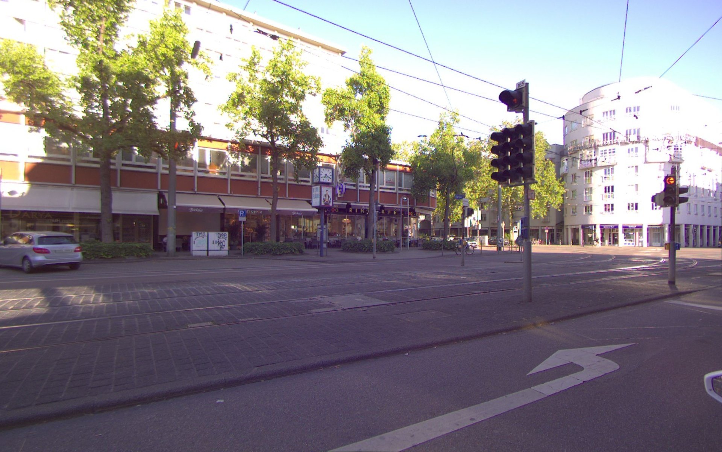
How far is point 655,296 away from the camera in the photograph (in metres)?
8.35

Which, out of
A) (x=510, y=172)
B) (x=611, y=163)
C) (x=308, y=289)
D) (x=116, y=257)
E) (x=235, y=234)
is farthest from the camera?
(x=611, y=163)

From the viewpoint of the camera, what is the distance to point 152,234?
2619 cm

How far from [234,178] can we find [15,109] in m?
12.3

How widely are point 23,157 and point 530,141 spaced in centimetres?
2656

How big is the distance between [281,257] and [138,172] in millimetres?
11507

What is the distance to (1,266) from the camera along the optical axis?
15146 millimetres

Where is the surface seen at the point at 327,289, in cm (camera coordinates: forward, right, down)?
(877, -87, 138)

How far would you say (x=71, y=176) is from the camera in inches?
871

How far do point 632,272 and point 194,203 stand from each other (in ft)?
76.6

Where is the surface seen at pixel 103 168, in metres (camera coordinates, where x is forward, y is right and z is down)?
(19.53, -13.70, -3.04)

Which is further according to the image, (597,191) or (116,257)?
(597,191)

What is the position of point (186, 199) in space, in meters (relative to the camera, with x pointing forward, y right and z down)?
(24.09, -11.55, -1.85)

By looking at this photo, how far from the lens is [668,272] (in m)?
12.9

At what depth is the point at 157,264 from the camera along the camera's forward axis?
16.8 meters

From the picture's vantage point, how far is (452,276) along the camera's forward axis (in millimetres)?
11287

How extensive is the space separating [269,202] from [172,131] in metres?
7.37

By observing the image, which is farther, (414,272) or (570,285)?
(414,272)

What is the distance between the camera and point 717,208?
6764 cm

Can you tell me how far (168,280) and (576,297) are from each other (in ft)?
33.7

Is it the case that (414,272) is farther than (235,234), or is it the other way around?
(235,234)

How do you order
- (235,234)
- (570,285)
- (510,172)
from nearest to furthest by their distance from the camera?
(510,172) → (570,285) → (235,234)

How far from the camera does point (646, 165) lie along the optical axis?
56.8 meters
